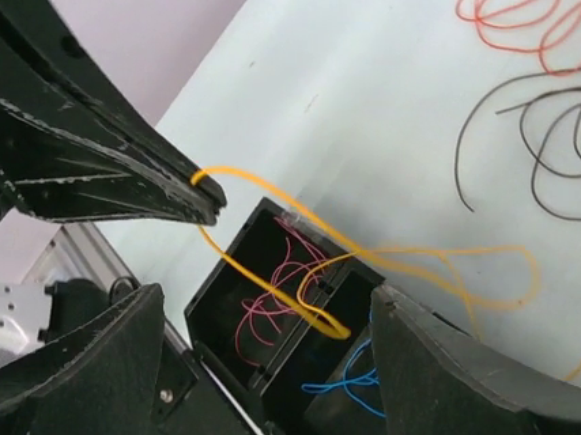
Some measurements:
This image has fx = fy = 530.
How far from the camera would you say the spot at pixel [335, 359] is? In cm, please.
Around 48.4 cm.
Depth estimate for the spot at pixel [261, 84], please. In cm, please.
Around 71.1 cm.
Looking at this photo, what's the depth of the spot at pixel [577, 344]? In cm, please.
Around 40.2 cm.
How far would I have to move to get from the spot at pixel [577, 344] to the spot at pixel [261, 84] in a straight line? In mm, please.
Around 483 mm.
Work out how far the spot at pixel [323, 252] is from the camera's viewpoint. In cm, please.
Around 47.5 cm.
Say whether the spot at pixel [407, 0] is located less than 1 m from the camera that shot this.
Yes.
